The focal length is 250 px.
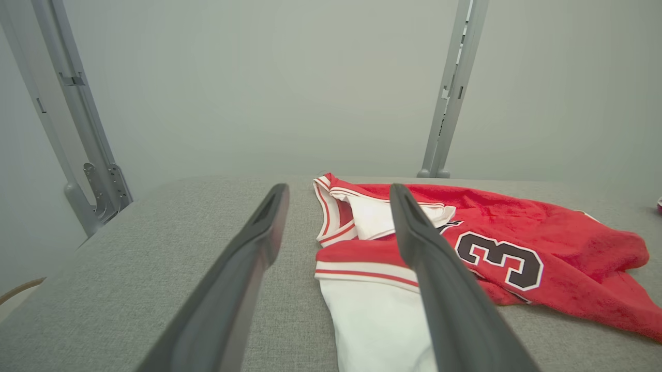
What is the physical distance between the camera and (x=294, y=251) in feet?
0.957

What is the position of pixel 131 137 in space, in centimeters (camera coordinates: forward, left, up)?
(73.0, 58.5, 12.0)

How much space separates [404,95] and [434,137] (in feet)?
0.550

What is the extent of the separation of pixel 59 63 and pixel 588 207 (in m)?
1.197

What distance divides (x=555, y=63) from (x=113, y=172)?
4.411 ft

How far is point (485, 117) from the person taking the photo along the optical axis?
2.428ft

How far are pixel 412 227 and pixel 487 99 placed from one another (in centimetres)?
80.2

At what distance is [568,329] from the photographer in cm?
21.7

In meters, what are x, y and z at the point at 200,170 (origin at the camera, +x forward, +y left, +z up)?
(0.787, 0.405, 0.022)

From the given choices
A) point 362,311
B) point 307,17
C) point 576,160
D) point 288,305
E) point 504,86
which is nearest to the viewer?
point 362,311

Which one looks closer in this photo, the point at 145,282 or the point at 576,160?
the point at 145,282

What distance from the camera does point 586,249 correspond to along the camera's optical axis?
243 mm

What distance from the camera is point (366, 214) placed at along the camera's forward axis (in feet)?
0.945

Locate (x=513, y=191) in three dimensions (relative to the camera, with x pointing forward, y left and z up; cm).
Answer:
(45.0, -33.2, -2.5)

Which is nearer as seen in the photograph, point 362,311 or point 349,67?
point 362,311

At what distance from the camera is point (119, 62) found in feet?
2.073

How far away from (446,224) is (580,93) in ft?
2.577

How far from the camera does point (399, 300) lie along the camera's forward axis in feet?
0.714

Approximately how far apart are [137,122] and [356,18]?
66.7 centimetres

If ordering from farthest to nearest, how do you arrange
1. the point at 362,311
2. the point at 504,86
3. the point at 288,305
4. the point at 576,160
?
the point at 576,160 > the point at 504,86 > the point at 288,305 > the point at 362,311

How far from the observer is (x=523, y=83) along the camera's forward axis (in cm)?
69.5

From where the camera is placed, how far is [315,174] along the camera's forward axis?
803 millimetres

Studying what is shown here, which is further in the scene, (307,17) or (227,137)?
(227,137)
